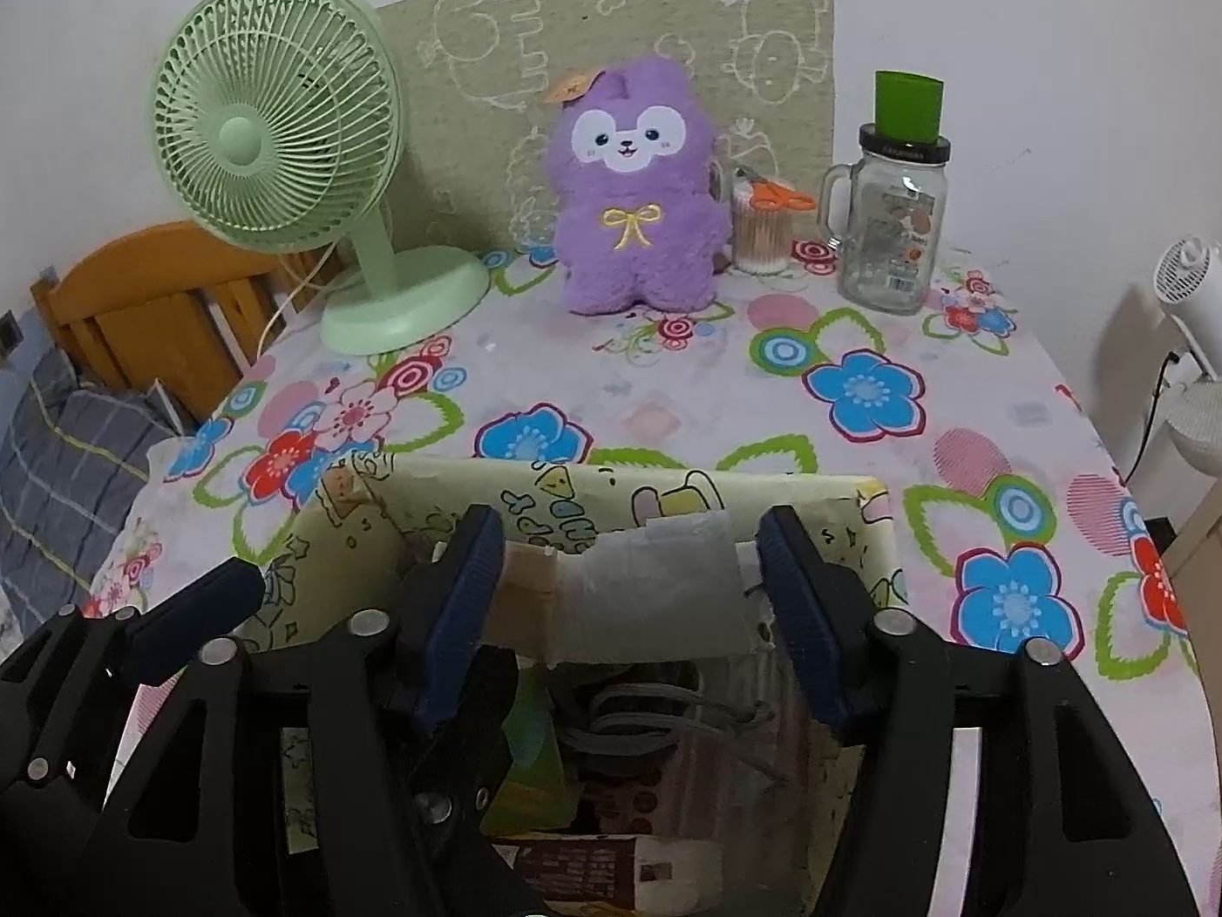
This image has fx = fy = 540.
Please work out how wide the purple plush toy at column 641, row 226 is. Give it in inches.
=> Roughly 4.8 in
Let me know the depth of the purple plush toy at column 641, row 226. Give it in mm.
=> Roughly 391 mm
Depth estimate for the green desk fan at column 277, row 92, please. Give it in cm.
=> Roughly 25.1 cm
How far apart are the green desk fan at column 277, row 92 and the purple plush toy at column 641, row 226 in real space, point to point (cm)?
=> Roughly 28.0 cm
